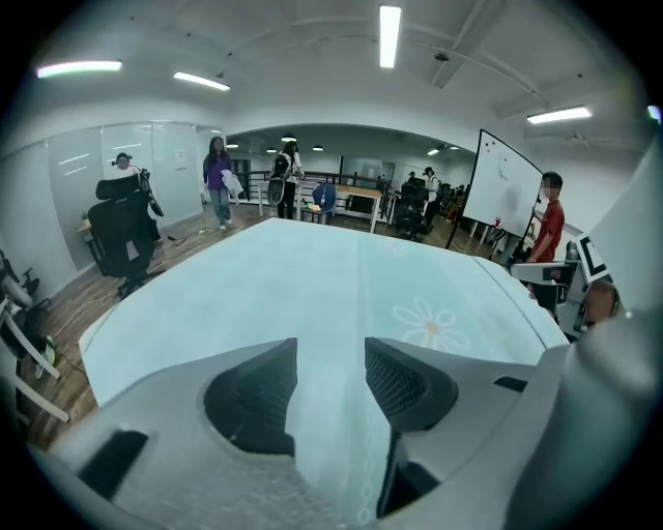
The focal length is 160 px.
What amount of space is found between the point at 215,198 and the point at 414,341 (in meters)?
3.105

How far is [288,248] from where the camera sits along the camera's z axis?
0.464 m

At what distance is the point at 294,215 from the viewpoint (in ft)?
9.262

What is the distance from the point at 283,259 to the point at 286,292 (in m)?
0.133

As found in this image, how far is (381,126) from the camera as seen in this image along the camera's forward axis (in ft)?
8.431

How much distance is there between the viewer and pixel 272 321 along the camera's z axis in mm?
240

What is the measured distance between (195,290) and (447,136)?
4.359 metres

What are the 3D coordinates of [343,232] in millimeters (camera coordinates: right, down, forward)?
(50, -127, 631)

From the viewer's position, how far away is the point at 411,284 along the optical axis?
0.365 meters

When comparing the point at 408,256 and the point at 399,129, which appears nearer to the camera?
the point at 408,256

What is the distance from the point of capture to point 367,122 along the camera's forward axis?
8.501 feet

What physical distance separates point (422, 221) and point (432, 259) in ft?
6.837

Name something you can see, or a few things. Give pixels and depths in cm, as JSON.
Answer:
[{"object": "cloth", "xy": [312, 281], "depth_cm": 34.5}]

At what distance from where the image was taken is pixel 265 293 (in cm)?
29.4

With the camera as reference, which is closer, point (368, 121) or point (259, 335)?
point (259, 335)

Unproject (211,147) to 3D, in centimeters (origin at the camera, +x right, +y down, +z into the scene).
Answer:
(-184.0, -179.4, 173.3)

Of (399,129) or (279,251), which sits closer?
(279,251)

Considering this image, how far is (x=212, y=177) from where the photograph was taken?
1.977 metres
